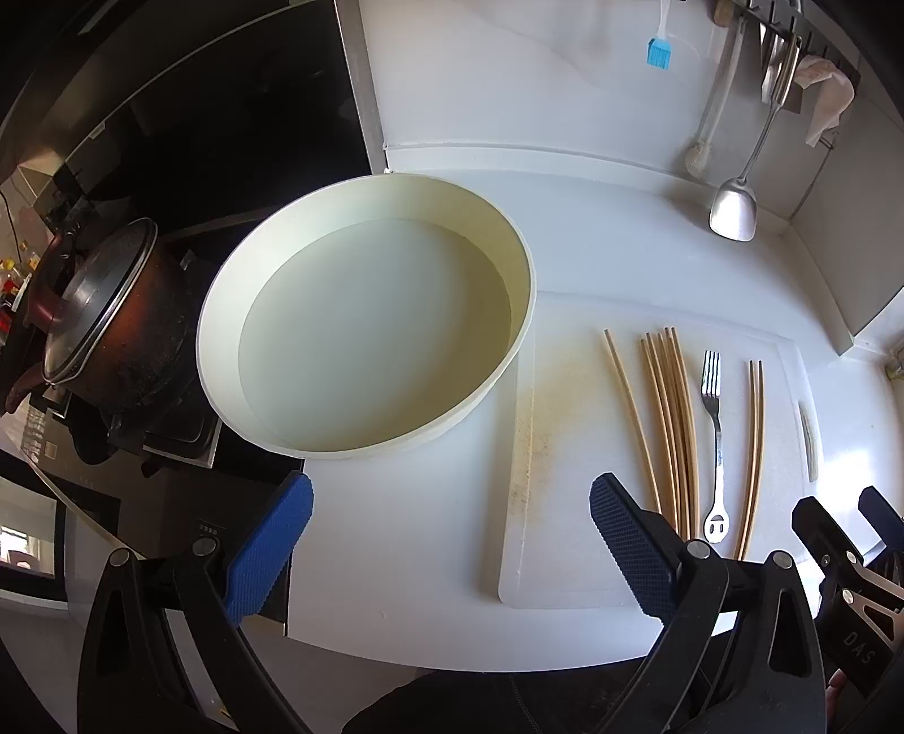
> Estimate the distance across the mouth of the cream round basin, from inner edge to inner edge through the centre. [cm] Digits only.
28
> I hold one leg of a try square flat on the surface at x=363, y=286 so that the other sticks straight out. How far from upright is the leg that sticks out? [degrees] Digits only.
2
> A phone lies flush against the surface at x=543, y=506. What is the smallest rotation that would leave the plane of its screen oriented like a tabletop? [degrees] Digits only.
1
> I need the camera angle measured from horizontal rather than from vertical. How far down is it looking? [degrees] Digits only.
62
